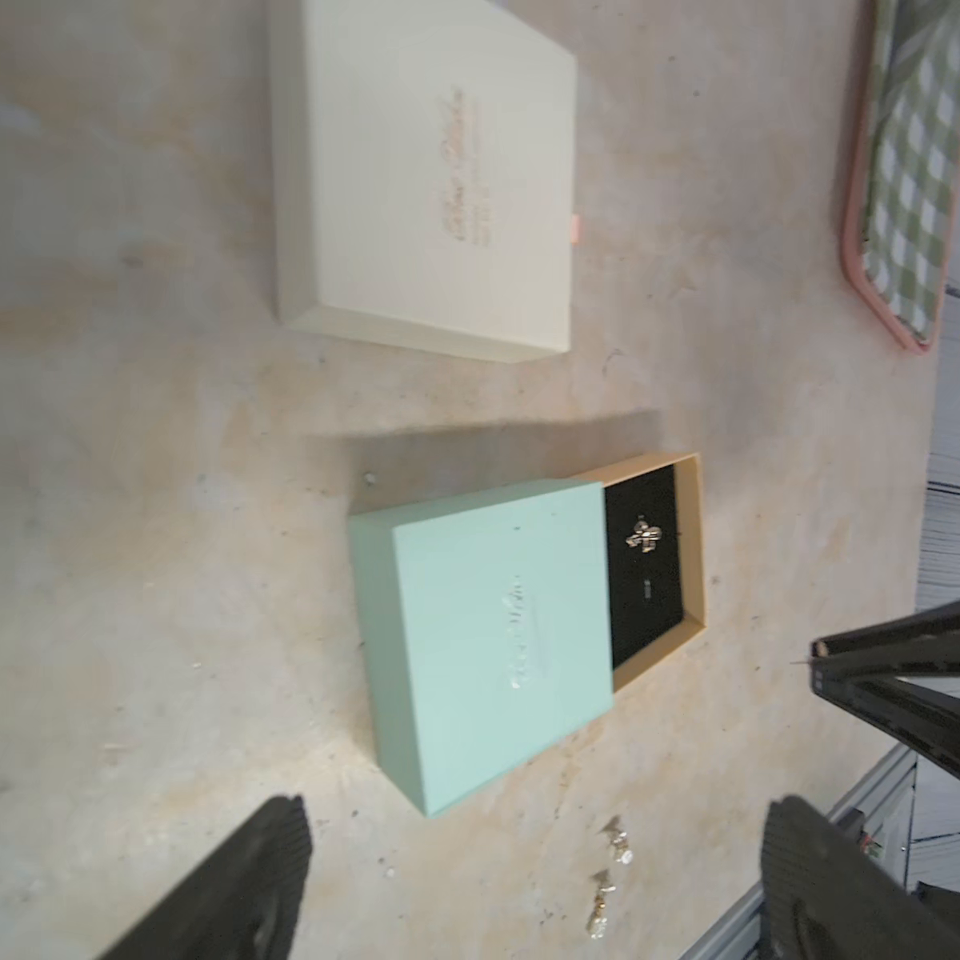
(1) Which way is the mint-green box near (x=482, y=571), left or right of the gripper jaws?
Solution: Left.
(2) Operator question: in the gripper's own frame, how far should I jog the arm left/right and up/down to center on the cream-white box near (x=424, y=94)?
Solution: Left 2.7 centimeters; up 11.7 centimeters.
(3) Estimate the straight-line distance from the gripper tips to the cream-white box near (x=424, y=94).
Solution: 17.2 centimeters.
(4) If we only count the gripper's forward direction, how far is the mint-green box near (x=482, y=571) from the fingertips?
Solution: 8.7 centimeters.
